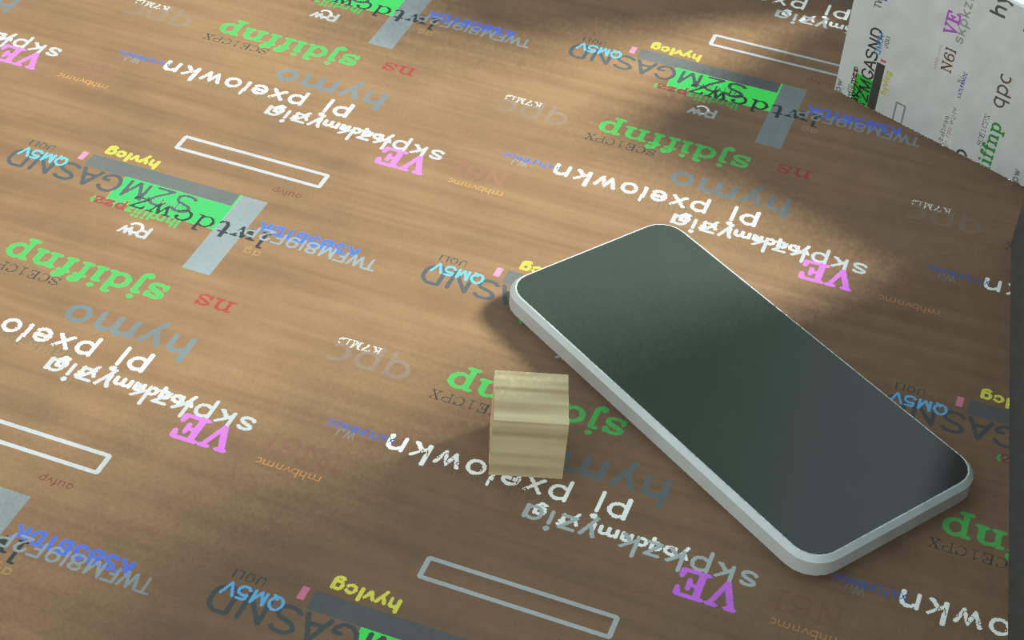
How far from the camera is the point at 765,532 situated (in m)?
0.538

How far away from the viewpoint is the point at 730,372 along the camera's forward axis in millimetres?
587

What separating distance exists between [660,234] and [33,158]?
0.720 feet

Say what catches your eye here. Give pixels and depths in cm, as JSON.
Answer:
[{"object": "phone", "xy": [742, 398], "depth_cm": 57.8}]

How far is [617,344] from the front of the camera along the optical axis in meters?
0.593

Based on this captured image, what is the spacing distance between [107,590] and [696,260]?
0.746 feet

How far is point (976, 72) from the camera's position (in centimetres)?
68.3

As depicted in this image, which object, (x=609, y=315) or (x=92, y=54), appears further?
(x=92, y=54)

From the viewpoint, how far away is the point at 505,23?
75.3cm

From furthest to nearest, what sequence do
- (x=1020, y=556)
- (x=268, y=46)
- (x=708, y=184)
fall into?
(x=268, y=46) > (x=708, y=184) > (x=1020, y=556)

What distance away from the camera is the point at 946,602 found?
20.87 inches

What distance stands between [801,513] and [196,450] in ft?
0.579

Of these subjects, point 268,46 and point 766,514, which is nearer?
point 766,514

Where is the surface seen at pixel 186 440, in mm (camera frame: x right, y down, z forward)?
(-96, 35, 558)

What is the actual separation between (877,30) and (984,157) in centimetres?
6.2

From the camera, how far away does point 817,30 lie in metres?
0.767

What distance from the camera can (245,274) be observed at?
61.9 centimetres

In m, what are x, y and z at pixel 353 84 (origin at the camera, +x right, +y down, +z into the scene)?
(-0.060, -0.088, 0.711)
